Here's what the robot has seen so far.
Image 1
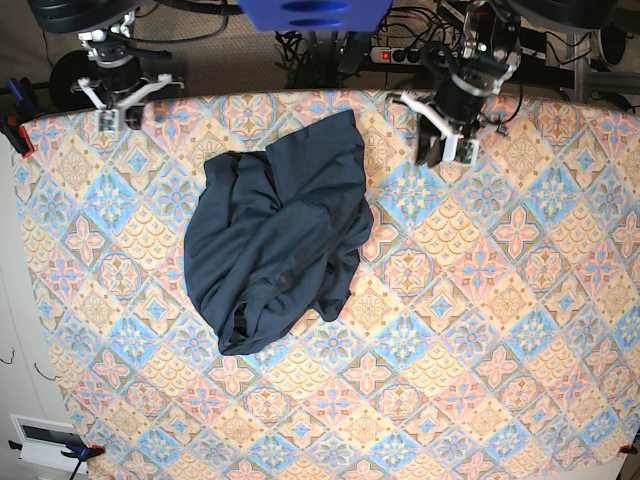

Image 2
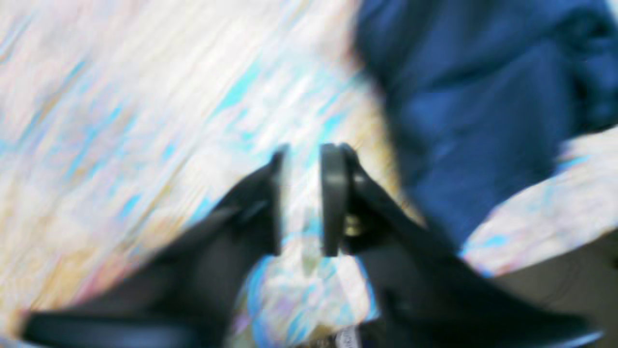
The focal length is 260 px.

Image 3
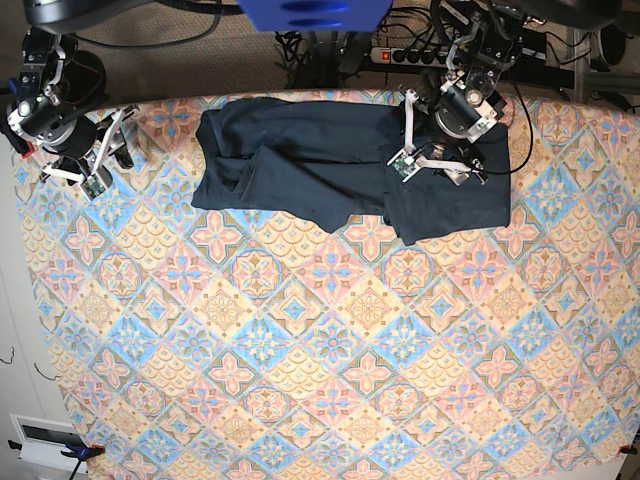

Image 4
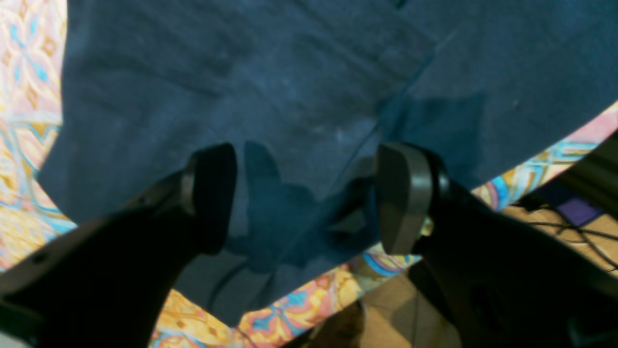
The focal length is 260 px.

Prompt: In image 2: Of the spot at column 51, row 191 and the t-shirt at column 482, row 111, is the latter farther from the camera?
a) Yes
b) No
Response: a

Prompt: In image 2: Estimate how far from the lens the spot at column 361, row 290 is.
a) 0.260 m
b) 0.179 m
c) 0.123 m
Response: b

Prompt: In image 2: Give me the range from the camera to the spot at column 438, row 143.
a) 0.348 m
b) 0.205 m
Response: b

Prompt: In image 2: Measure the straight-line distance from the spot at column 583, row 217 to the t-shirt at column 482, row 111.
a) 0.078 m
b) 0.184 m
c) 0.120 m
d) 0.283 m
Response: c

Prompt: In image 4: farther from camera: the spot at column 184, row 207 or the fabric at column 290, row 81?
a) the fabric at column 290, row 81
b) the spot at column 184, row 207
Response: a

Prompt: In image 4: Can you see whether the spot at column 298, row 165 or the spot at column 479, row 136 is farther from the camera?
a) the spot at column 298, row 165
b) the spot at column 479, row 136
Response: a

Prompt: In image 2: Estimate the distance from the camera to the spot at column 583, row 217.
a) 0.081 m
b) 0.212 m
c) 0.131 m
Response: b

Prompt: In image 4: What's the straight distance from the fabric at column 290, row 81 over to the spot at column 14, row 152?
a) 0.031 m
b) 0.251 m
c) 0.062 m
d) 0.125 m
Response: b

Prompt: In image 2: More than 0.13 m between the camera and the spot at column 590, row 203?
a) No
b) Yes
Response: b

